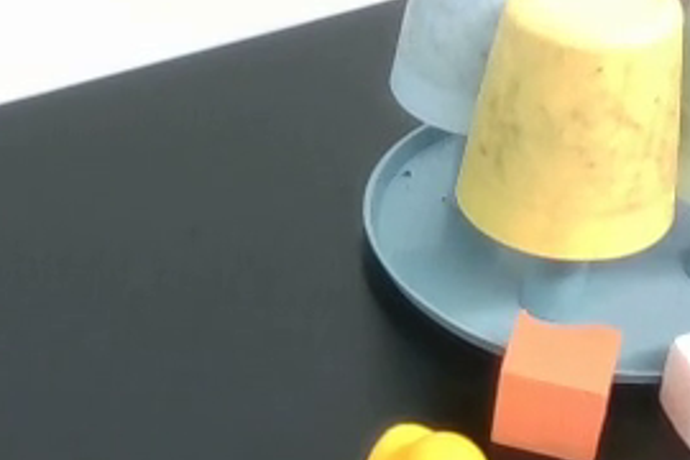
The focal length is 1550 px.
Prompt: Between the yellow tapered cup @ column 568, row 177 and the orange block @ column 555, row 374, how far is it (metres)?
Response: 0.071 metres

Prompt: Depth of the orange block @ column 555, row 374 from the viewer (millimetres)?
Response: 552 millimetres

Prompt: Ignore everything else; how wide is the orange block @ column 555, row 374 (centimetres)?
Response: 3.7 centimetres

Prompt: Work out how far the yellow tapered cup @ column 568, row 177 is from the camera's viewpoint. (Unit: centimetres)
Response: 56.1 centimetres

